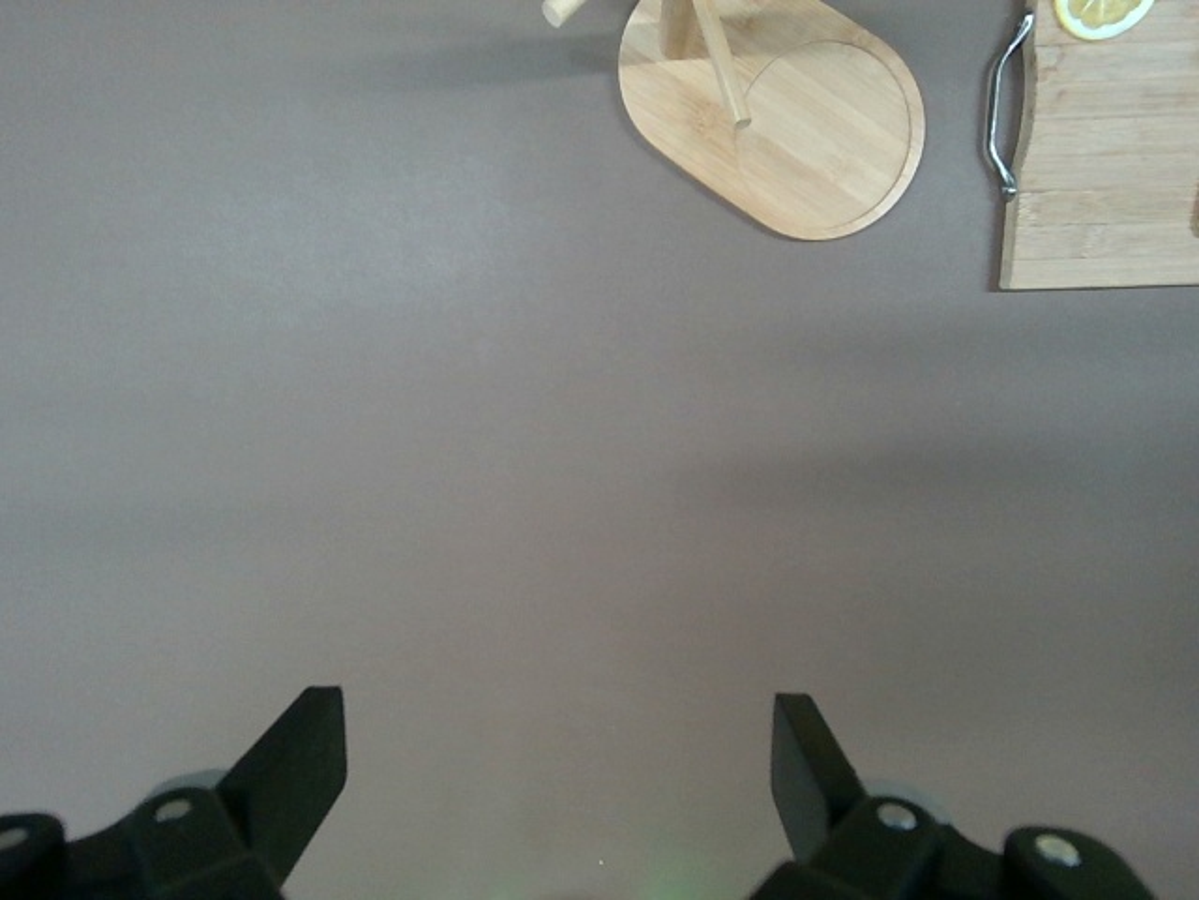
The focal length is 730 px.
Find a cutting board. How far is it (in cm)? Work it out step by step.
Position in the image: (1106, 207)
Endpoints: (1099, 42), (1099, 285)
Size in pixels = 285 - 42 = 243 px
Real size: about 15.6 cm
Distance from the camera = focal length * real size / size in pixels = 730 * 15.6 / 243 = 46.9 cm
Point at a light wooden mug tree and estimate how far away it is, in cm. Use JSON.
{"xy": [806, 130], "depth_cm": 49.4}
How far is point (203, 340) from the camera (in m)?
0.549
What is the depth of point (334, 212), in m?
0.524
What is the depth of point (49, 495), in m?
0.583
